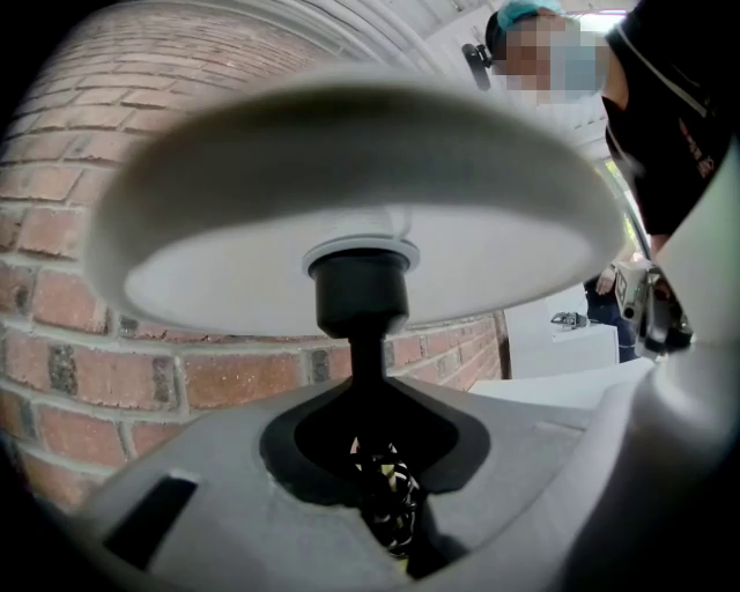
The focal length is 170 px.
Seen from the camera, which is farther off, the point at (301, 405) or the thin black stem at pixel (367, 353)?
The thin black stem at pixel (367, 353)
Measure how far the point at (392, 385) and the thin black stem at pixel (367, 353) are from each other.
0.9 in
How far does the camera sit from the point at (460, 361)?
17.4 in
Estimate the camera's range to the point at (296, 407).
2.5 in
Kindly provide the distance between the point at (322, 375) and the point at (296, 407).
5.0 in
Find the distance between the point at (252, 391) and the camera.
5.1 in
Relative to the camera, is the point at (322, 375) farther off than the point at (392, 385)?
Yes
